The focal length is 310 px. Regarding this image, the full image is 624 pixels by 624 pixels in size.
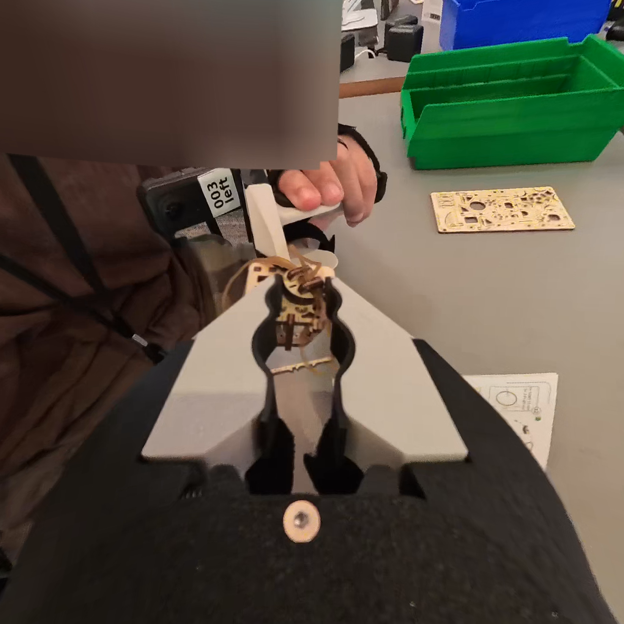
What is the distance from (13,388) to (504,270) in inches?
21.01

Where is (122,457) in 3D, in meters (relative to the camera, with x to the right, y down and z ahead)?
(-0.039, 0.030, 0.062)

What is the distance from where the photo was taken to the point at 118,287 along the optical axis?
318mm

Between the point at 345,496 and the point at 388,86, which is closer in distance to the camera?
the point at 345,496

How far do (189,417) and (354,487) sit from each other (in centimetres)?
23.2

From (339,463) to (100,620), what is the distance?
0.832ft

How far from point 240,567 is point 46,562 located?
32mm

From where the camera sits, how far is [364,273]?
39.6cm

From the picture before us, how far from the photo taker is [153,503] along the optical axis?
0.055 m

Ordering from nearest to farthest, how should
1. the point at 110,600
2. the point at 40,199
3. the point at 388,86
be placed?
1. the point at 110,600
2. the point at 40,199
3. the point at 388,86

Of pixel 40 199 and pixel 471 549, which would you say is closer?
pixel 471 549

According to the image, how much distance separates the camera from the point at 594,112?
41.3 cm

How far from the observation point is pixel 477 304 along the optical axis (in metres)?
0.350

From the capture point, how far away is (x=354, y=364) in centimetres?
8.6

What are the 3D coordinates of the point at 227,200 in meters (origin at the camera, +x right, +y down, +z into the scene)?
(-0.077, -0.103, 0.279)

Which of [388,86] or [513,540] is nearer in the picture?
[513,540]

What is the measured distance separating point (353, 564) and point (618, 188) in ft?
2.002

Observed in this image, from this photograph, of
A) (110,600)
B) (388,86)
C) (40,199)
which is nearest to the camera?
(110,600)

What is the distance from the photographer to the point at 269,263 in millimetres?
156

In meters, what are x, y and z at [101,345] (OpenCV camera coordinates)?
(-0.241, 0.038, 0.346)

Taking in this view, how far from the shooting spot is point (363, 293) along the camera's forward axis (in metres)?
0.378

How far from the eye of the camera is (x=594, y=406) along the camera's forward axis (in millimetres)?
275
